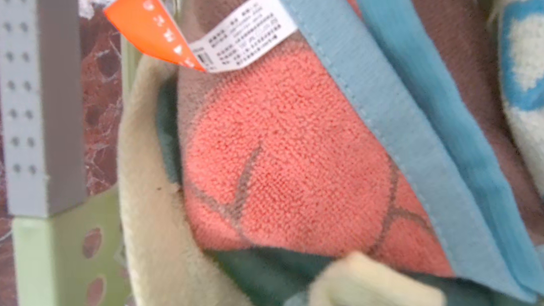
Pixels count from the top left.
length (the care label located at (252, 30)) ... 3 cm
